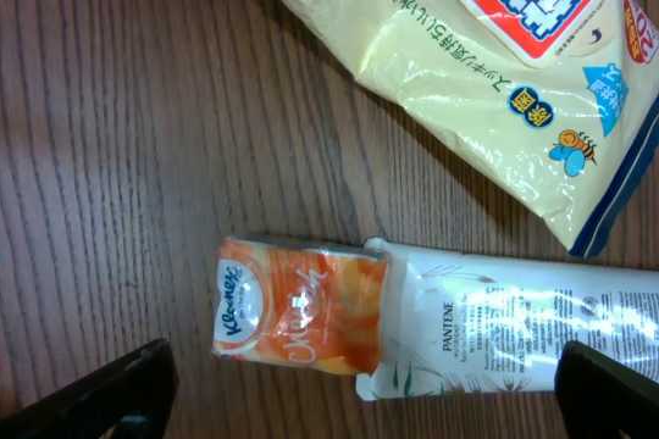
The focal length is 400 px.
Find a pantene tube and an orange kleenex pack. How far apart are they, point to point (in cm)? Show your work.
Pantene tube: pixel (587, 329), depth ≈ 16.8 cm
Orange kleenex pack: pixel (297, 316), depth ≈ 16.2 cm
Offset in the image plane ≈ 12.3 cm
Depth offset = 16.8 − 16.2 = 0.6 cm
Total distance = √(offset in the image plane² + depth offset²) = √(12.3² + 0.6²) = 12.3 cm
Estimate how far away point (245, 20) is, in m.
0.196
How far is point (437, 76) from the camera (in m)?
0.173
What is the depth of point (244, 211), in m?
0.195
